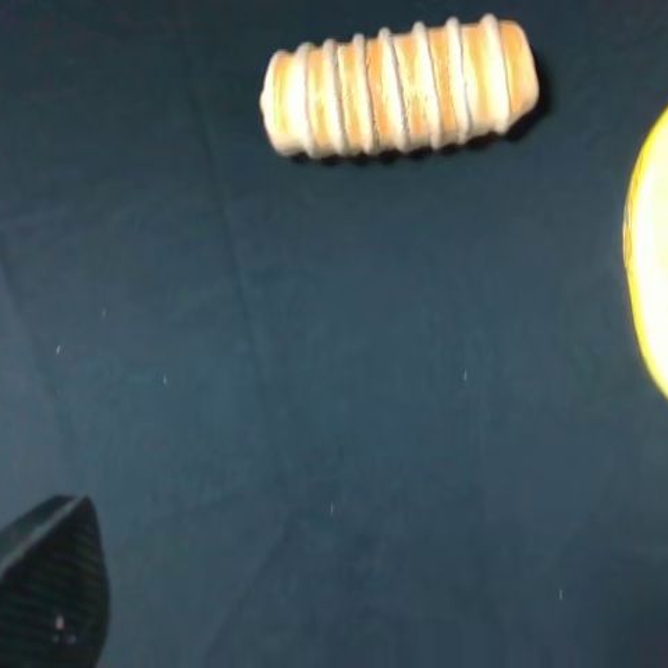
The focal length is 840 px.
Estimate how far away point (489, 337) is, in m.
0.459
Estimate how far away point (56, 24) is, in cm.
50.2
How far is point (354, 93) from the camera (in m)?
0.432
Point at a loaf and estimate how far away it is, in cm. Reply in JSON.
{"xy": [425, 86], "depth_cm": 42.6}
